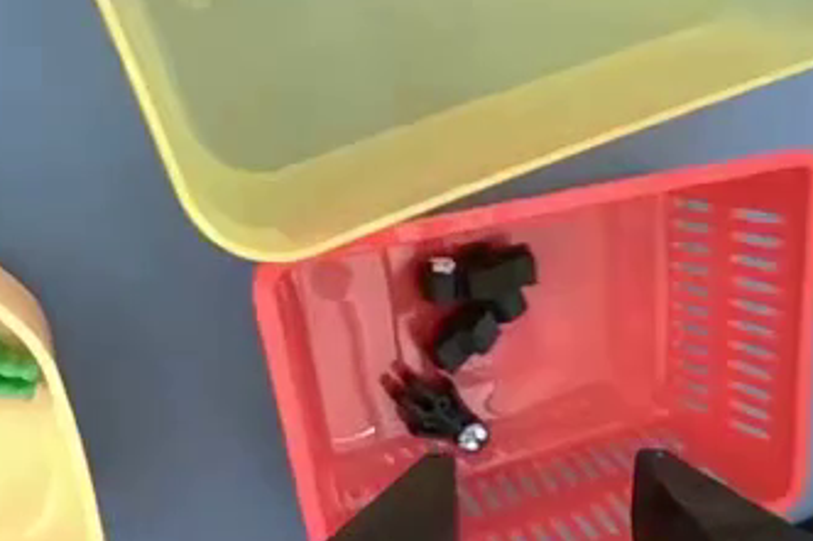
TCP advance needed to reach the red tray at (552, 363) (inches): 6
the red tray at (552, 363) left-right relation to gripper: right
